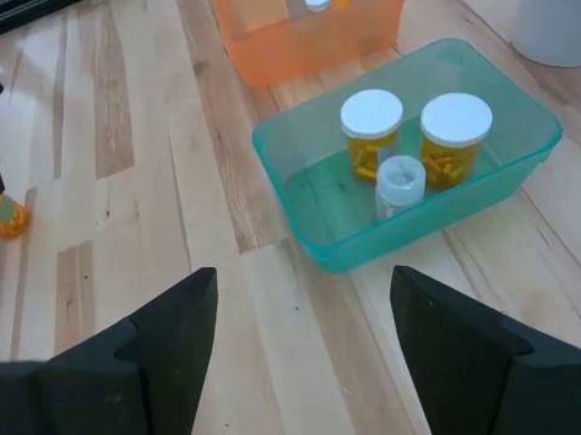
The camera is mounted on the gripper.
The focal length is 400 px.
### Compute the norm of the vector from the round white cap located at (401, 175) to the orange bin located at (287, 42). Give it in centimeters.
roughly 19.8cm

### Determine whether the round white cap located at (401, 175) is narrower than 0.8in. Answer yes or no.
no

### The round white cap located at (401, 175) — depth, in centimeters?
roughly 27.5cm

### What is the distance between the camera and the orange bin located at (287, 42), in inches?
roughly 15.3in

